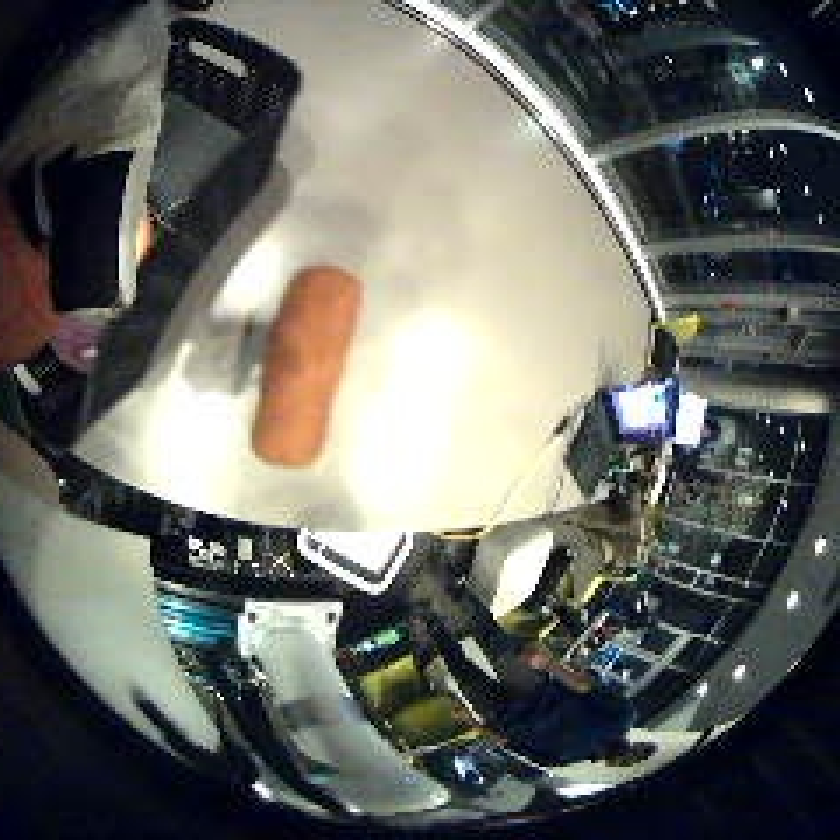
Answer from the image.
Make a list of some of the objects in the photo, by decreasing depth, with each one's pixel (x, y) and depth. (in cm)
1. computer monitor: [642, 411], 68.9 cm
2. orange cylinder: [309, 337], 22.5 cm

